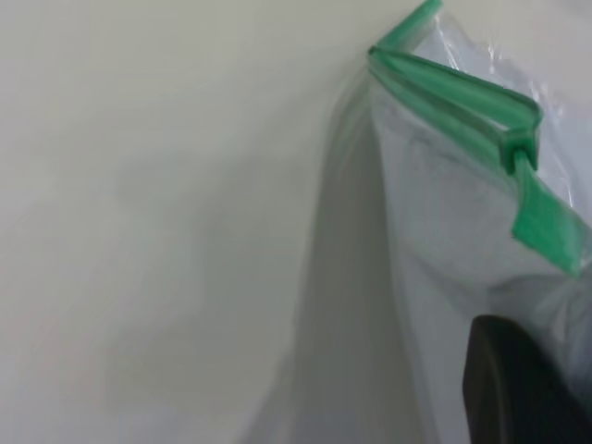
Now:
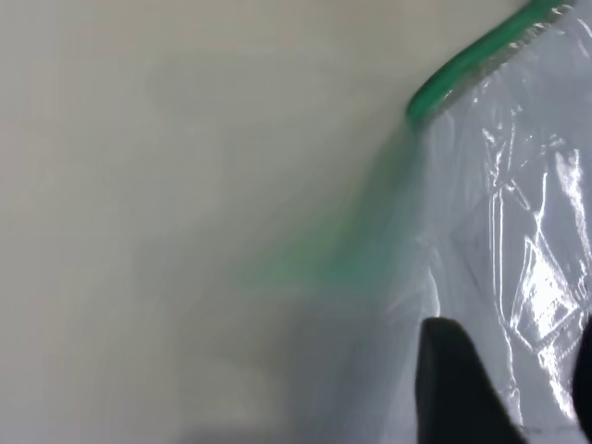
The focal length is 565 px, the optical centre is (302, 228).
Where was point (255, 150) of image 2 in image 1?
[296, 101]
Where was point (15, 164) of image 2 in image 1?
[76, 48]
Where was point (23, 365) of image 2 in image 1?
[33, 210]
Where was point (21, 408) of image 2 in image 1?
[20, 245]
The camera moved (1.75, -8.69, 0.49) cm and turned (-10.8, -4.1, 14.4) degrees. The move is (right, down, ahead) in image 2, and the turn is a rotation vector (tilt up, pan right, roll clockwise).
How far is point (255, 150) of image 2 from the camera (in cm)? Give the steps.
Match in image 1: (296, 101)
Lens distortion: small
With the camera's turn undone = (296, 101) rotated by (10.8, 4.1, -14.4) degrees = (290, -15)
Shift in y = -15 - 150 = -165 px
Pixels from centre = -15 - 228 = -243 px
Depth = (focal length * move down - pixels from centre * move ahead) / shift = (565 * (-8.69) - (-243) * 0.49) / (-165) = (-4909.85 - (-119.07)) / (-165) = -4790.78 / (-165) = 29.0 cm
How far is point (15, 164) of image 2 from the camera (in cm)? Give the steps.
Match in image 1: (76, 48)
Lens distortion: small
With the camera's turn undone = (76, 48) rotated by (10.8, 4.1, -14.4) degrees = (55, -8)
Shift in y = -8 - 164 = -172 px
Pixels from centre = -8 - 228 = -236 px
Depth = (focal length * move down - pixels from centre * move ahead) / shift = (565 * (-8.69) - (-236) * 0.49) / (-172) = (-4909.85 - (-115.64)) / (-172) = -4794.21 / (-172) = 27.9 cm
